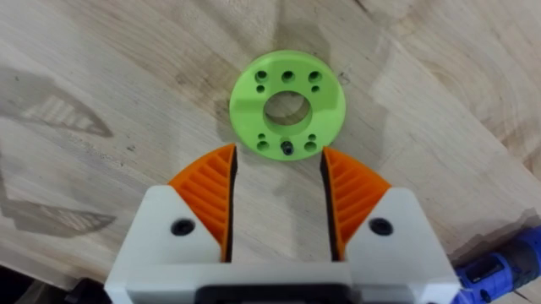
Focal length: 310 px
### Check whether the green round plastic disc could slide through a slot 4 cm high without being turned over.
yes

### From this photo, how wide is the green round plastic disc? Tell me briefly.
8.6 cm wide.

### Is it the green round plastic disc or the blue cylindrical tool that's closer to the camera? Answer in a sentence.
That would be the green round plastic disc.

